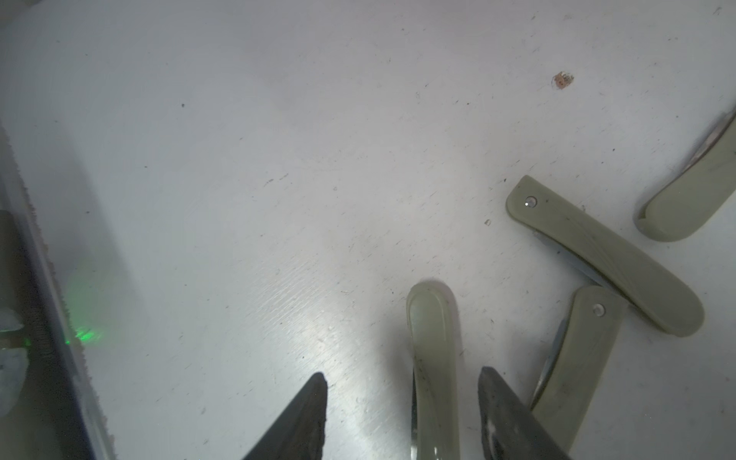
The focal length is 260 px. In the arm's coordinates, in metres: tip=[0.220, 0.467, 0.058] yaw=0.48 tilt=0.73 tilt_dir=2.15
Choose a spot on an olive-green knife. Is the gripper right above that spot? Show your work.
Olive-green knife: at (432, 358)
Spot straight below the gripper: (393, 363)
Offset right in the image ≈ 0.019 m
Offset up in the image ≈ 0.004 m
Image right, in the arm's axes = (cos(yaw), sin(yaw)) = (cos(0.48), sin(0.48)) = (0.887, 0.462)
Image up, in the arm's axes = (-sin(yaw), cos(yaw)) = (-0.462, 0.887)
Move = offset right × image right + offset up × image up = 0.019 × (0.887, 0.462) + 0.004 × (-0.462, 0.887) = (0.015, 0.012) m
Target = tip + move = (0.220, 0.467) + (0.015, 0.012) = (0.235, 0.479) m
Length of the move = √(0.015² + 0.012²) = 0.019 m
Lined up (within 0.02 m)? 0.019 < 0.02, so yes
